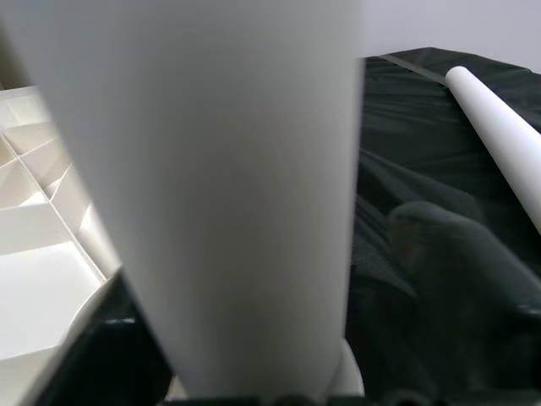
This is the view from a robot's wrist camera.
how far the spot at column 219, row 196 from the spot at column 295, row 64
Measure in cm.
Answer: Roughly 2cm.
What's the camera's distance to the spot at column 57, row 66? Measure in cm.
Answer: Estimated at 4cm.
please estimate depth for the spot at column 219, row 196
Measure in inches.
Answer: It's 2in away.
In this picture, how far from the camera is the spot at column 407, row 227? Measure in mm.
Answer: Looks like 84mm.
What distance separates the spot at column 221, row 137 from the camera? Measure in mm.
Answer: Roughly 47mm from the viewpoint.
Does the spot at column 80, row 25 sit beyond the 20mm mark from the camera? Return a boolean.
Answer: true
